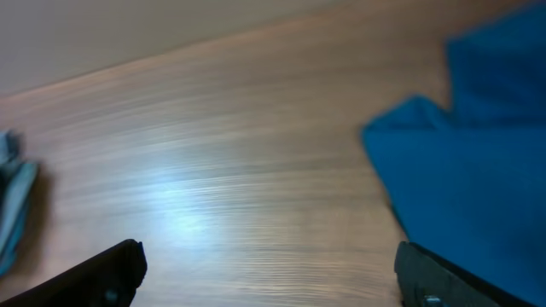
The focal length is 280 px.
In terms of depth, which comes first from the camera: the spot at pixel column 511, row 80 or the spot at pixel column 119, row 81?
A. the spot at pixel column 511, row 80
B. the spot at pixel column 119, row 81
A. the spot at pixel column 511, row 80
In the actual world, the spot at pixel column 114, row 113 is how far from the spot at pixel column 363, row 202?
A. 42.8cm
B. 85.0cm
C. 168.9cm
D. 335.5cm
A. 42.8cm
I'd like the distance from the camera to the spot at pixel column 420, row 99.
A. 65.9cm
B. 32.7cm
B. 32.7cm
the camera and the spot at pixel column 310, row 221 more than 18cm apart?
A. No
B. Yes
B. Yes
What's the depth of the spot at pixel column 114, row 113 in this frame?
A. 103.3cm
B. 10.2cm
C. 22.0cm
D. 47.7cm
D. 47.7cm
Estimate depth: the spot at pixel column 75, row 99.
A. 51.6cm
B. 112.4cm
A. 51.6cm
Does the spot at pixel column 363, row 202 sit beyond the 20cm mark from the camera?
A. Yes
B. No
A. Yes
